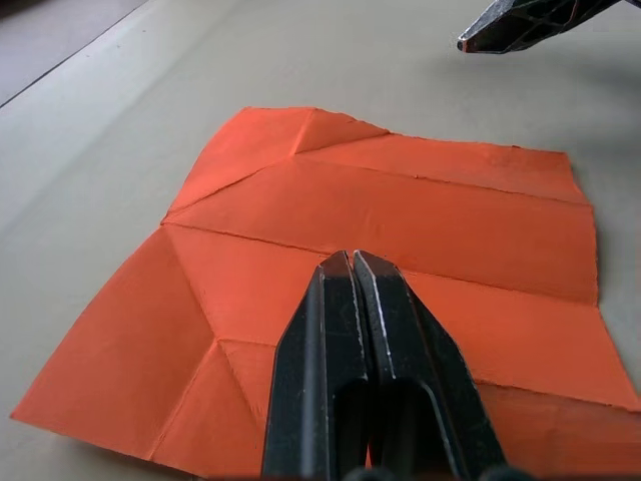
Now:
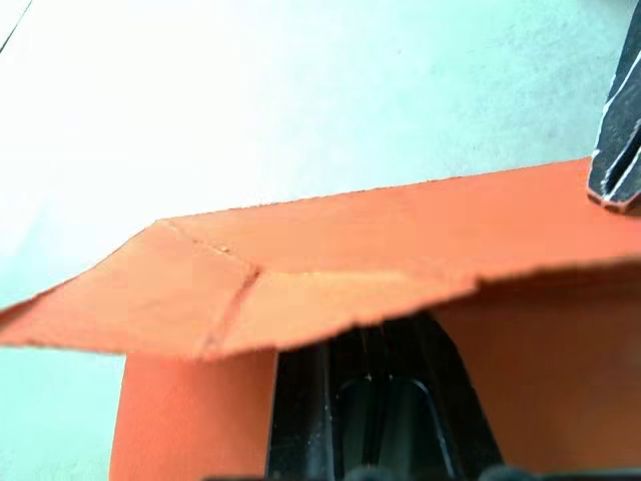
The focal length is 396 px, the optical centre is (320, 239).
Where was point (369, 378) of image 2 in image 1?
on the gripper
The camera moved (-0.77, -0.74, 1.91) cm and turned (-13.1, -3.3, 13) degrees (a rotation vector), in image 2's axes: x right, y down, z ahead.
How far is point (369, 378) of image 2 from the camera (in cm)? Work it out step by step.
Match in image 1: it moves with the camera, so can't triangulate
Estimated depth ≈ 6.2 cm
